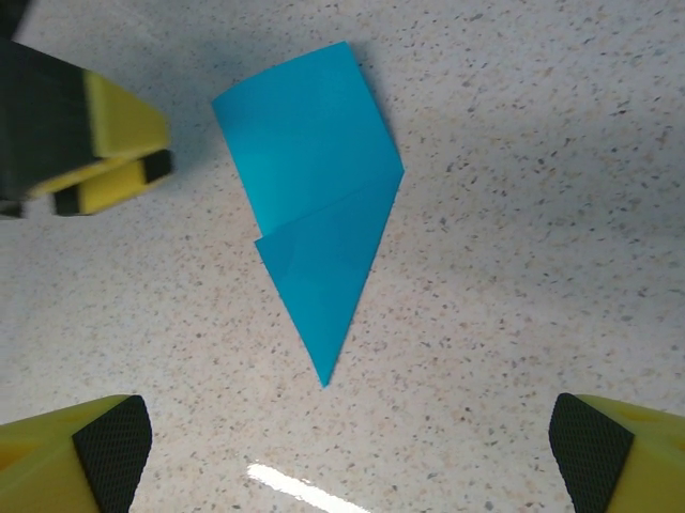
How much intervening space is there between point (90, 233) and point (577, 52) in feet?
1.262

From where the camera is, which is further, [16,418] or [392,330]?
[16,418]

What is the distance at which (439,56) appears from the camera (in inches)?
10.08

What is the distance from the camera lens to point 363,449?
0.228m

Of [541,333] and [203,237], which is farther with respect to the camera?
[203,237]

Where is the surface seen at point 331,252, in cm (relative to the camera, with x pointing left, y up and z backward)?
(0.8, 0.5, -25.5)

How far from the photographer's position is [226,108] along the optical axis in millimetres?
269

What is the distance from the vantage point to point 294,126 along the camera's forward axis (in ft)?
0.865

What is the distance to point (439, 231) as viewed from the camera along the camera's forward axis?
23.5 cm

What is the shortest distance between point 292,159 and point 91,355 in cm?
23.0

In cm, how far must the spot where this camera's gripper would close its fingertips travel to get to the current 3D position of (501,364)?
14.0

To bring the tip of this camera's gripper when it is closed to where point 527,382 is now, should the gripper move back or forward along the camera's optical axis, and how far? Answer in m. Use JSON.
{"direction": "forward", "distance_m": 0.109}

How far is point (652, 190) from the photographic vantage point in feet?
0.642

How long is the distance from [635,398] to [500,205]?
109 millimetres

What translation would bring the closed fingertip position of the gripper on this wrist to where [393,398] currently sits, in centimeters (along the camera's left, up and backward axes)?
(-2.5, -4.0, -13.4)

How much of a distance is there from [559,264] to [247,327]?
0.188m

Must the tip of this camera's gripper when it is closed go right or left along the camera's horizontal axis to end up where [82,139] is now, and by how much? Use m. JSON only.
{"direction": "left", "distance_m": 0.107}

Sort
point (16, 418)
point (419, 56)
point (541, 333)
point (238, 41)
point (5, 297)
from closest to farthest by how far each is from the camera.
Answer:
point (541, 333), point (419, 56), point (238, 41), point (16, 418), point (5, 297)

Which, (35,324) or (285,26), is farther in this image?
(35,324)

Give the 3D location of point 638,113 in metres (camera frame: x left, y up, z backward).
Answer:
(-0.145, 0.073, -0.205)

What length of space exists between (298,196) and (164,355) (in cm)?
15.3

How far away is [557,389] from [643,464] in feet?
0.474

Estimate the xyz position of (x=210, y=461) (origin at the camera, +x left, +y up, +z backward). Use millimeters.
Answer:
(86, -129, -267)

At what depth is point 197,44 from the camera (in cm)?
35.4

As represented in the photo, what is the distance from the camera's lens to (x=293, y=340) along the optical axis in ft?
0.851

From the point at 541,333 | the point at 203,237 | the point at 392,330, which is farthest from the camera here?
the point at 203,237

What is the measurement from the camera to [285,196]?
26.6cm
